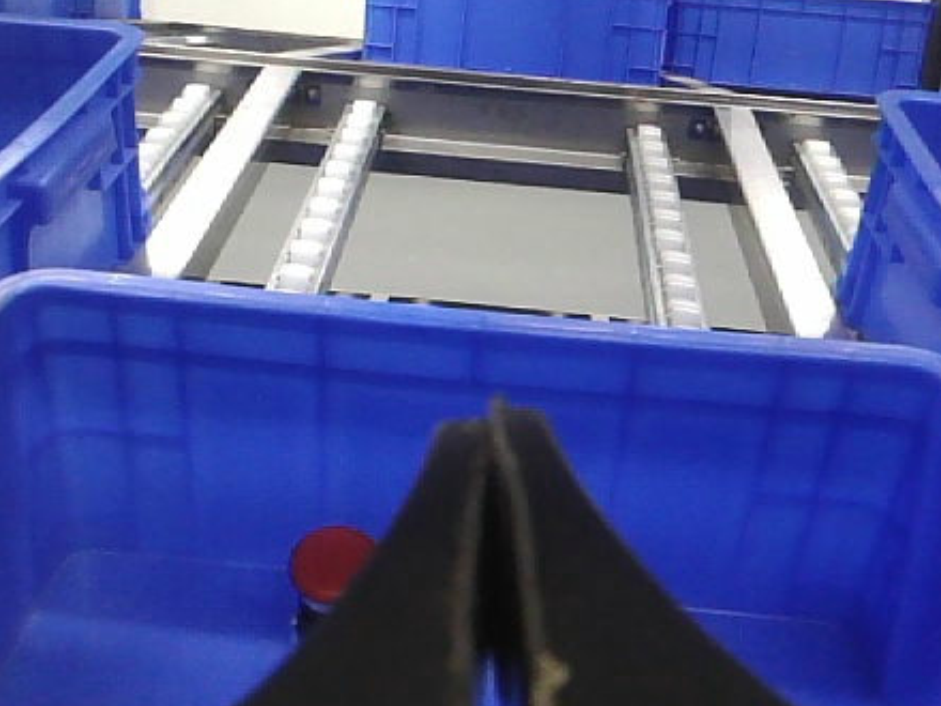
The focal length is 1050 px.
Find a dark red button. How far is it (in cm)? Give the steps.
Pixel: (332, 553)
Opposite edges: (299, 594), (352, 526)
Apparent size = √((352 - 299)² + (594 - 526)²) = 86 px
Physical size ≈ 3.5 cm
Depth = focal length · physical size / apparent size = 1050 · 3.5 / 86 = 42.7 cm
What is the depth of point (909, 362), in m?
0.458
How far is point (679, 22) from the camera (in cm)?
178.7
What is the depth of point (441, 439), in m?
0.106
